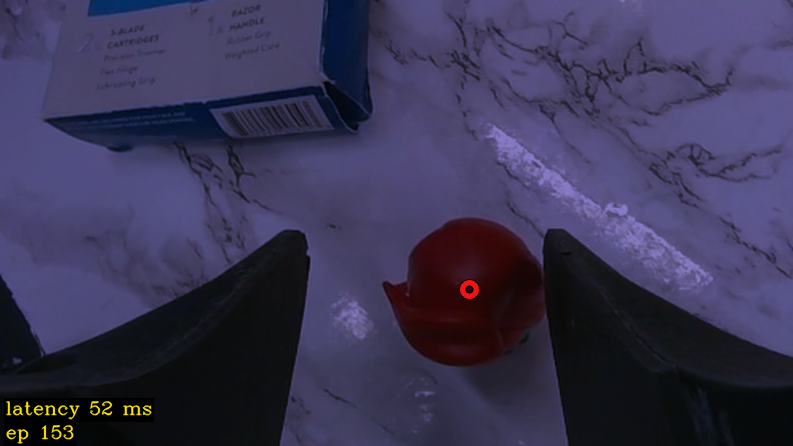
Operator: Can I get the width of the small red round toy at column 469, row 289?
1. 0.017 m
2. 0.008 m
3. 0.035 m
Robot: 3
